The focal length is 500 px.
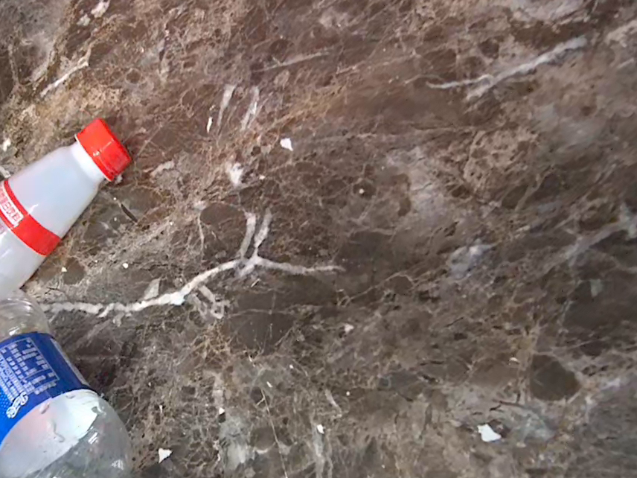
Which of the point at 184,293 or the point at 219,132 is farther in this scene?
the point at 219,132

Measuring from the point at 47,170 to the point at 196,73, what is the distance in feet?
0.34

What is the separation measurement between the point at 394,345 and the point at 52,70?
28.8 cm

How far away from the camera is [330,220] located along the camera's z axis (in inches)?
10.02

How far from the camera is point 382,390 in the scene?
0.23m

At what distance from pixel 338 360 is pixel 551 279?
3.51 inches

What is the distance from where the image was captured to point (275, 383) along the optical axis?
236 millimetres

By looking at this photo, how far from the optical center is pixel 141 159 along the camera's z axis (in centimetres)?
29.4

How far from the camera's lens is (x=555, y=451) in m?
0.21

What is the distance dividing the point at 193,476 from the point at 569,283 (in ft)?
0.60

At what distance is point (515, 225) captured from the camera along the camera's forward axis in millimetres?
236

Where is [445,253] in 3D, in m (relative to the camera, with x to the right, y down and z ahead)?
(0.052, 0.008, 0.238)

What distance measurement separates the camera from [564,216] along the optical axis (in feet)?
0.76

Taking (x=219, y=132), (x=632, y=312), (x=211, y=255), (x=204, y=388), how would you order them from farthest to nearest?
(x=219, y=132), (x=211, y=255), (x=204, y=388), (x=632, y=312)

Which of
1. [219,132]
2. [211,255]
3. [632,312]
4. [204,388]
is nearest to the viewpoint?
[632,312]

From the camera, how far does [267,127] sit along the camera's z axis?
0.28 metres

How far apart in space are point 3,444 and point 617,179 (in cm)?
27.8

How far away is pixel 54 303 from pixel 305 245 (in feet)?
0.52

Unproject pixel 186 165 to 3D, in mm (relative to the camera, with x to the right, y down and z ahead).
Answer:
(-77, -39, 285)

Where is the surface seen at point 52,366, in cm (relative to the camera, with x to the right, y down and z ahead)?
(-13.1, 5.8, 22.0)

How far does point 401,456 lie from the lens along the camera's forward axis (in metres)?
0.22

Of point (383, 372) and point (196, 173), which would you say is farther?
point (196, 173)

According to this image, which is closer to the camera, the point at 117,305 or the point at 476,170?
the point at 476,170
